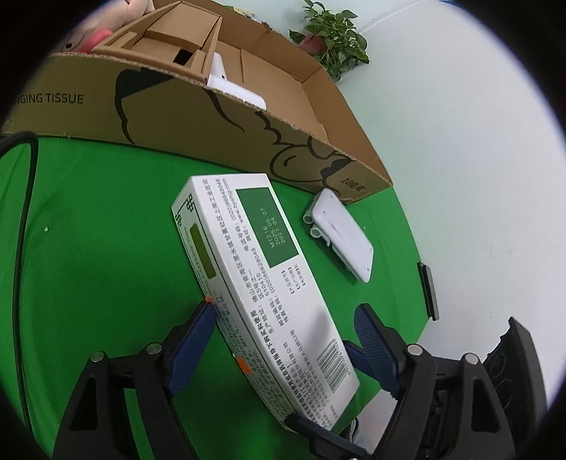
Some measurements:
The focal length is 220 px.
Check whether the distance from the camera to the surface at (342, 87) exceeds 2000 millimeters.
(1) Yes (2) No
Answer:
(2) No
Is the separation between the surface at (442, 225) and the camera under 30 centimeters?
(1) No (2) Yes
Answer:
(1) No
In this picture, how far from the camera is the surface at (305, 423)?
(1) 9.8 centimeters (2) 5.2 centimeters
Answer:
(1) 9.8 centimeters
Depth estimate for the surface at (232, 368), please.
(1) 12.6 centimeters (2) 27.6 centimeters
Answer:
(1) 12.6 centimeters
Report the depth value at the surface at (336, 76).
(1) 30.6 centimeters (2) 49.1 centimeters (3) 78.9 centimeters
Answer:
(3) 78.9 centimeters
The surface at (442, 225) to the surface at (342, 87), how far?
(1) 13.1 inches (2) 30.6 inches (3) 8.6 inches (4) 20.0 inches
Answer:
(2) 30.6 inches
